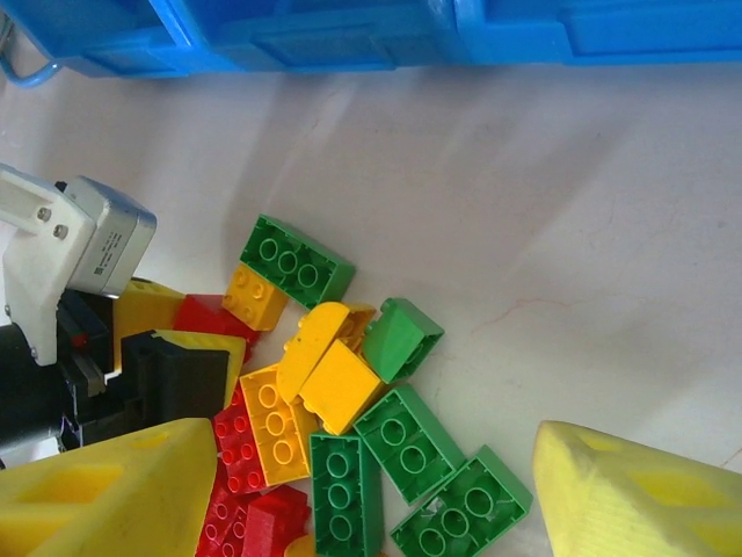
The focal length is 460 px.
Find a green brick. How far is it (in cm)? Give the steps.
Position in the image: (415, 451)
Edge pixels: (378, 403), (439, 483)
Apparent size = sqrt((439 - 378)**2 + (483 - 403)**2) = 101 px
Physical size ~ 4.8 cm
Depth = focal length * physical size / apparent size = 460 * 4.8 / 101 = 21.9 cm
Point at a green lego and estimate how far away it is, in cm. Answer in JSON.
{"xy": [482, 501], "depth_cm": 20.9}
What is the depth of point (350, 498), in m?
0.23
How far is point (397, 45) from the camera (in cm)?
21.2
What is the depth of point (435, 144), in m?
0.25
